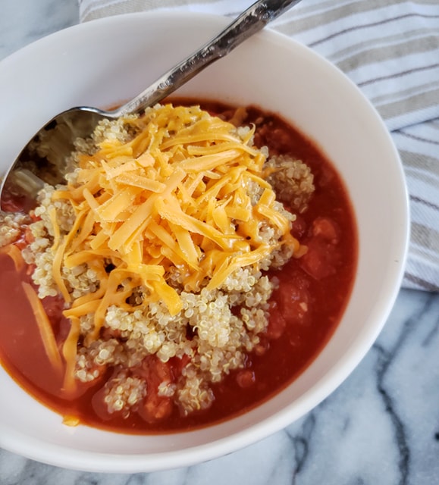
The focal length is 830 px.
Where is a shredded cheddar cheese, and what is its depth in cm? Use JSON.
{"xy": [164, 214], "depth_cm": 29.5}
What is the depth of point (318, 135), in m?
0.34
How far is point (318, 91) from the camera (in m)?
0.34
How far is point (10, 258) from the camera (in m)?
0.33
